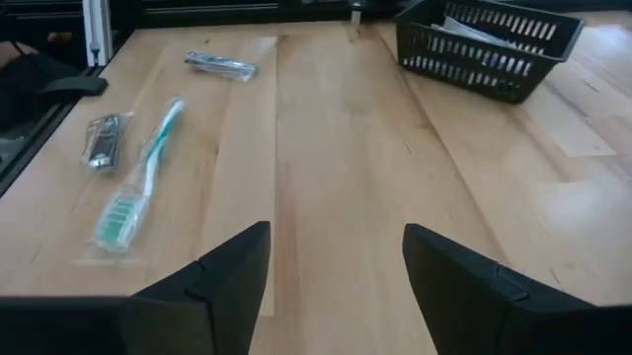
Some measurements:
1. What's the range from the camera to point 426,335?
0.159 m
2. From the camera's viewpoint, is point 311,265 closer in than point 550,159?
Yes
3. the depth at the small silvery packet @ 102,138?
0.253 m
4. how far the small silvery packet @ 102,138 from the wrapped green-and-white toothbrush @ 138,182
0.057 m
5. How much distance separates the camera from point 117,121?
0.272 m
